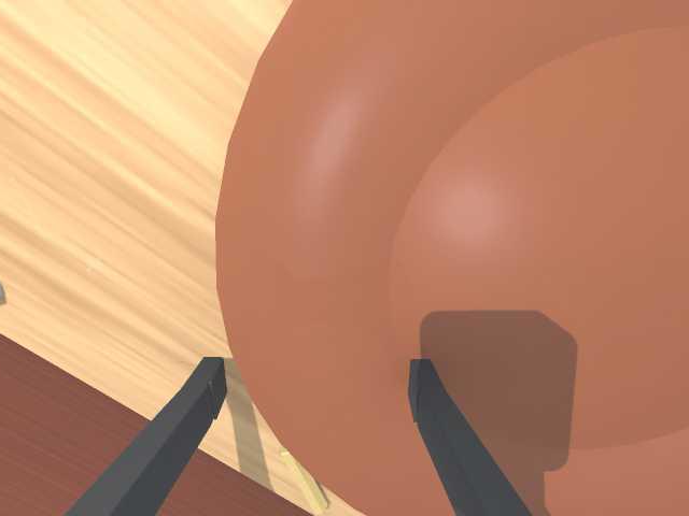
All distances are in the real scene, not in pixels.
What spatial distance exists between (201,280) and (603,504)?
19.0 centimetres

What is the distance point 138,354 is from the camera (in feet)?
0.54

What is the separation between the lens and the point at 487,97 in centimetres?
11.9

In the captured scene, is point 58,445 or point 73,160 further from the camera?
point 58,445

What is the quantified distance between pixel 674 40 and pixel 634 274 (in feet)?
0.23

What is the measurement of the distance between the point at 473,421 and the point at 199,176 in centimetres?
14.2

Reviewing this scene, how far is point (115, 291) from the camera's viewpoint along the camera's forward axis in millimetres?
153

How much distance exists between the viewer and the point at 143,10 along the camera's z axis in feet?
0.38

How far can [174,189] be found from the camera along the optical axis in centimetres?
13.7

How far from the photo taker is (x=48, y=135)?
131mm

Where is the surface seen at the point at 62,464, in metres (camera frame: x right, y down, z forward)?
(-0.313, 0.230, 0.445)

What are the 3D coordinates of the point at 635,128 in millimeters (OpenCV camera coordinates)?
(85, -38, 122)

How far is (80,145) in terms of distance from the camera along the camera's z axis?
0.13 metres

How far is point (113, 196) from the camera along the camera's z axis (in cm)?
13.8
